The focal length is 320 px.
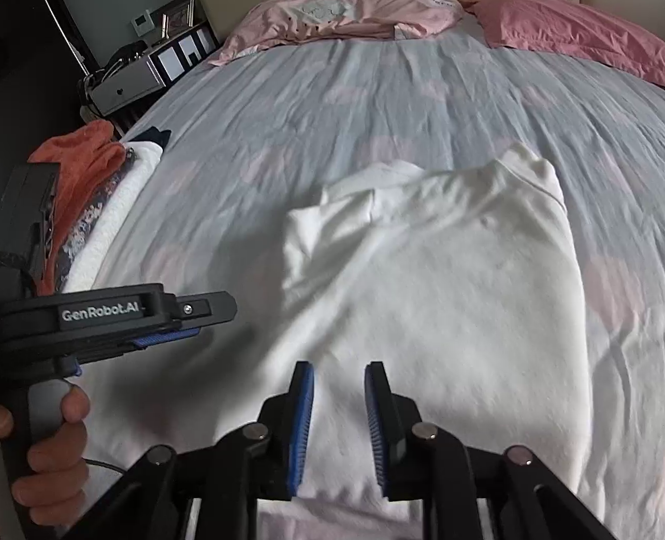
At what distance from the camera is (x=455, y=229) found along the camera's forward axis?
22.3 centimetres

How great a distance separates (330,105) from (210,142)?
19.7 cm

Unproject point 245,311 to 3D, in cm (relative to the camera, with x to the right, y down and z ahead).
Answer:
(-7.2, 3.4, 25.6)

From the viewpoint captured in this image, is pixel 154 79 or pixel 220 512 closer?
pixel 220 512

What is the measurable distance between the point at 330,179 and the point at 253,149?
14.7 cm

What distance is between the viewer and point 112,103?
958 millimetres

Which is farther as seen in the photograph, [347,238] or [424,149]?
[424,149]

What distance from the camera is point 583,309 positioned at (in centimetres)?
15.8

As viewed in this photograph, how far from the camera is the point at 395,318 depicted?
174mm

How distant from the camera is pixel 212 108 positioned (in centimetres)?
54.1

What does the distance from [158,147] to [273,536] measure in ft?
1.85

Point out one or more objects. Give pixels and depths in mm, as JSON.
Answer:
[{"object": "bedside table", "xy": [135, 76], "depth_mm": 852}, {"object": "pale bed sheet", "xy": [394, 103], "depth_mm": 396}, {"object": "white garment", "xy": [435, 289], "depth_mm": 185}]

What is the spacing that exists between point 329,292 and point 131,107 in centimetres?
132.6

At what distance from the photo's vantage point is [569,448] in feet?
0.37

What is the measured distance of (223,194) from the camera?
361 mm

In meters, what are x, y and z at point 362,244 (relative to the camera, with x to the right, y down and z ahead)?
(0.020, -0.018, 0.217)

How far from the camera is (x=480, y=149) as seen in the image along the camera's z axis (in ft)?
1.02

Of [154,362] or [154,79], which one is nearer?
[154,362]
